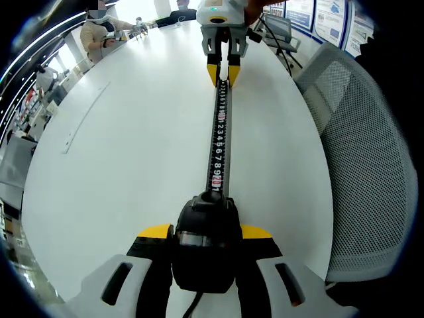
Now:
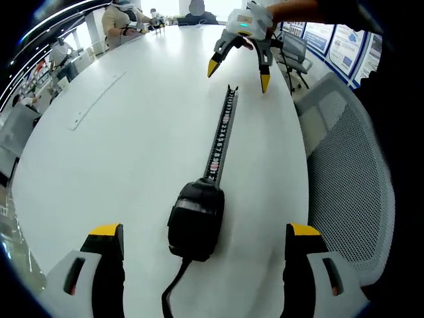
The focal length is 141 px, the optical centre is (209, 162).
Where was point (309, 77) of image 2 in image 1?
[299, 55]
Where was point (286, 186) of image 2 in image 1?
[304, 180]
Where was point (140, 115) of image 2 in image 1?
[129, 127]
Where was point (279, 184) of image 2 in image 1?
[296, 179]
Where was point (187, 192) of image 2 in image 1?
[188, 220]
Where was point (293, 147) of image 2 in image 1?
[303, 133]
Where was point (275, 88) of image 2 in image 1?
[270, 71]
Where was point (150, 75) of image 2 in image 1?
[135, 82]
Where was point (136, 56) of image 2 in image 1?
[119, 67]
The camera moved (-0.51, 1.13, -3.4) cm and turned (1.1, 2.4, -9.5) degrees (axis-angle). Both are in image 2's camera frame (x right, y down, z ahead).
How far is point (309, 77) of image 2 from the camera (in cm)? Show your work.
Same point in image 1: (299, 55)
Lens distortion: too large to triangulate
Estimated depth ≈ 200.2 cm
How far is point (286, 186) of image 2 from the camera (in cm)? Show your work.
Same point in image 1: (304, 180)
Lens distortion: too large to triangulate
Estimated depth ≈ 21.3 cm
